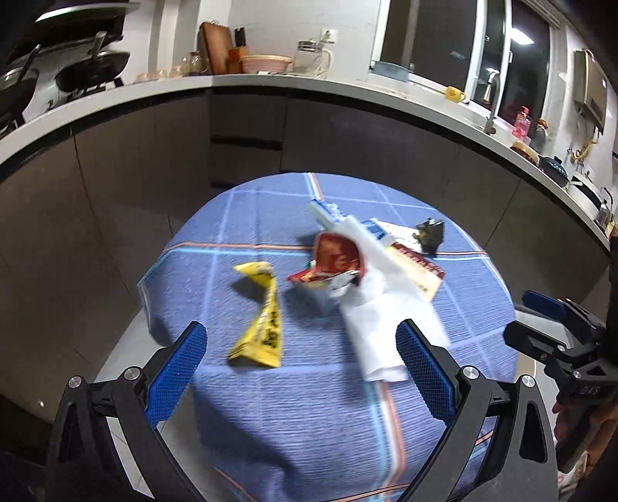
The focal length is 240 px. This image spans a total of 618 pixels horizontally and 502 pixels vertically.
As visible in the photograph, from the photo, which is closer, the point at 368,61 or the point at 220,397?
the point at 220,397

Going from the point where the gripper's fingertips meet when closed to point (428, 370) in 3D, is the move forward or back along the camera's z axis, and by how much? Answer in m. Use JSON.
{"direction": "back", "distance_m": 0.057}

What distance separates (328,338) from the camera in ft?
0.73

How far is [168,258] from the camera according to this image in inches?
10.79

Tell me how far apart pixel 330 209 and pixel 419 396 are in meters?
0.24

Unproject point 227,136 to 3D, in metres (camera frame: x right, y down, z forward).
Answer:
(-0.331, -0.535, 0.892)

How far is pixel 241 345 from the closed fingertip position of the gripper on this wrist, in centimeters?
7.9

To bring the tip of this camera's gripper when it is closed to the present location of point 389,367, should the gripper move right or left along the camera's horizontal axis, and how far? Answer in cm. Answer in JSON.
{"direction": "right", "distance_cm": 6.8}

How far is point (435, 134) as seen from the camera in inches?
26.64

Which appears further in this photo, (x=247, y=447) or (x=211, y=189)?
(x=211, y=189)

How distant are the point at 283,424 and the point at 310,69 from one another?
54.10 inches

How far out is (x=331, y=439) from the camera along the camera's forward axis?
147mm

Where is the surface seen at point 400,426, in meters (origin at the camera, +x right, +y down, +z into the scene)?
(0.084, 0.145, 0.156)

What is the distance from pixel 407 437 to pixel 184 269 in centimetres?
29.7

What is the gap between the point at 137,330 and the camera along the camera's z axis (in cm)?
74.5

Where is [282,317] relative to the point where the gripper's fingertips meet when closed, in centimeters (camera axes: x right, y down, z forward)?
(-2.2, 2.4, 10.5)

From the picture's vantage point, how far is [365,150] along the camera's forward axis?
0.80 m

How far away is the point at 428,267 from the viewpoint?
27.8cm

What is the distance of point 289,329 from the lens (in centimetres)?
22.7

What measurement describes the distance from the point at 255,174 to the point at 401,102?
0.67 meters

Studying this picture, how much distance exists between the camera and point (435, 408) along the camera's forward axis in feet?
0.20

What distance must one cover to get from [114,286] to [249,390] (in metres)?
0.74

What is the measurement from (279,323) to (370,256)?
0.12 m

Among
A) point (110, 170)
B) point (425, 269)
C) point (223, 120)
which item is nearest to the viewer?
point (425, 269)

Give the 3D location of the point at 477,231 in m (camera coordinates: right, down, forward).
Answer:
(0.783, -0.129, 0.856)

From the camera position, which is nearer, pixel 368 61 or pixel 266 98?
pixel 266 98

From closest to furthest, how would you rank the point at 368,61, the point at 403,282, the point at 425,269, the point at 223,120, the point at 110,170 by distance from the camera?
1. the point at 403,282
2. the point at 425,269
3. the point at 110,170
4. the point at 223,120
5. the point at 368,61
